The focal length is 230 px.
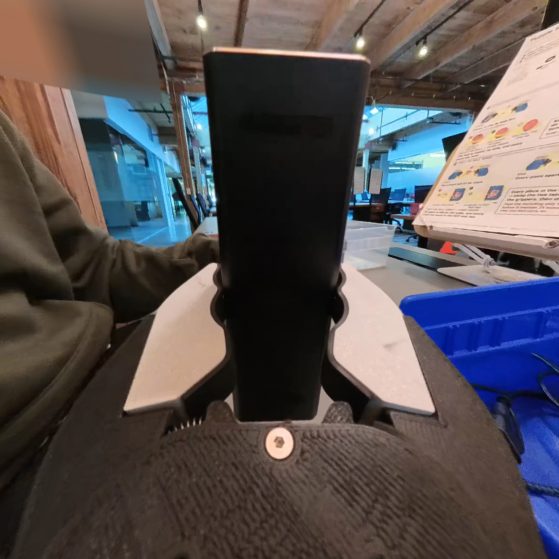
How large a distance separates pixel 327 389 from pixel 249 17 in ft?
16.747

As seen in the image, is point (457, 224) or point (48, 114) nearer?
point (457, 224)

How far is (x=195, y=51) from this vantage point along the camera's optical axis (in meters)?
4.122

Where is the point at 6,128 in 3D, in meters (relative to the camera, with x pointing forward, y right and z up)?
(0.254, -0.296, 0.163)

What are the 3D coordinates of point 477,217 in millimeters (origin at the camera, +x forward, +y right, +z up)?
(418, 353, 111)

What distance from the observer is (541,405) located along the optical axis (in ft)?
0.637

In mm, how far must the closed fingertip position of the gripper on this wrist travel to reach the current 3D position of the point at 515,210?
450

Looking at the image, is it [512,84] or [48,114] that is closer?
[512,84]

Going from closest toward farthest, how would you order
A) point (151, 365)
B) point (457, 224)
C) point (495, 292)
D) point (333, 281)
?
point (151, 365)
point (333, 281)
point (495, 292)
point (457, 224)

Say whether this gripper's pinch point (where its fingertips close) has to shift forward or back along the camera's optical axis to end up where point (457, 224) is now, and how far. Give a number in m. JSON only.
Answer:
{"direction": "forward", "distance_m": 0.297}

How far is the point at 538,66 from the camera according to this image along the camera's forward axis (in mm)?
437

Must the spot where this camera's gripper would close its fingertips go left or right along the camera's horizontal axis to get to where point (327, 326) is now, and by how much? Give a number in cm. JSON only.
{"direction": "right", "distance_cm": 2.2}

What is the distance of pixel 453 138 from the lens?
1.724m

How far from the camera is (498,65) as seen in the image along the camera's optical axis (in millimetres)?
4519

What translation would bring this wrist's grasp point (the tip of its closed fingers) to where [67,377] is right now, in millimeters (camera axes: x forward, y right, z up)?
(85, -207, -104)

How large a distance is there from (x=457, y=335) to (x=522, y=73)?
0.625 meters

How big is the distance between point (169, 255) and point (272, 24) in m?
4.989

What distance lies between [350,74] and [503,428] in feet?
0.559

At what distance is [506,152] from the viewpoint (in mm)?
420

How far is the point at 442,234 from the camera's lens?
0.463 m

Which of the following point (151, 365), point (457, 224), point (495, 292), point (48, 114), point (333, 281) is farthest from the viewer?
point (48, 114)

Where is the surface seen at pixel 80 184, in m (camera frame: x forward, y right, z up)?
(0.775, -0.656, 0.314)

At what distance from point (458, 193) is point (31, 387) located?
68.0 centimetres

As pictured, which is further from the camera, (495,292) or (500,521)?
(495,292)

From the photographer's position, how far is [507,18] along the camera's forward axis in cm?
344.6

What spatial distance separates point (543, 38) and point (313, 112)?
76.0 centimetres

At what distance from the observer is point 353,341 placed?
0.260ft
